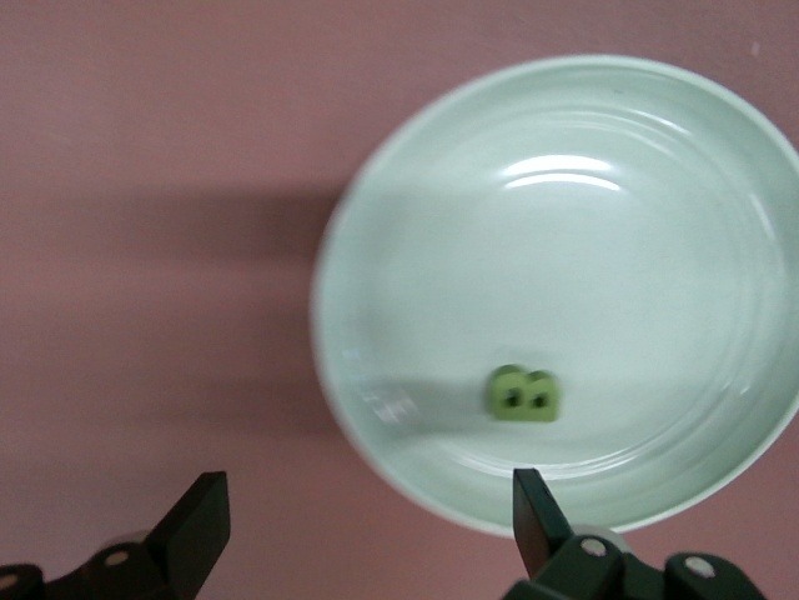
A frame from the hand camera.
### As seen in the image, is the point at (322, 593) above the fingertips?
No.

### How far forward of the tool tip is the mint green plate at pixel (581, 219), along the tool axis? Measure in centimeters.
4.6cm.

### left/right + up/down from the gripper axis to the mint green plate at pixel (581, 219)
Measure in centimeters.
That's 8.5cm right and 8.9cm up.

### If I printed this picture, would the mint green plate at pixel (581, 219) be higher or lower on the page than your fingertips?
In the picture, the mint green plate at pixel (581, 219) appears higher than the fingertips.

